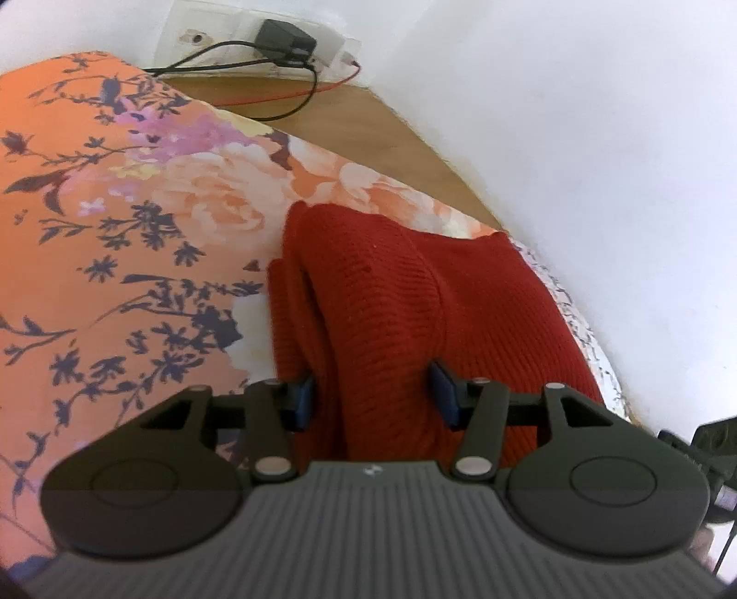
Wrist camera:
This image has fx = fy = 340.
Give the depth of the spot at pixel <254, 363> relative to the camera.

7.3 inches

The spot at pixel <447, 377> further away than the spot at pixel <369, 207>? Return a boolean.

false

How far from the camera would you say the spot at pixel <263, 355> is?

7.5 inches

how far away is the spot at pixel <171, 45> from the camera in this shot

9.7 inches

Guess how far the spot at pixel <252, 551> is from the lens.

1.5 inches

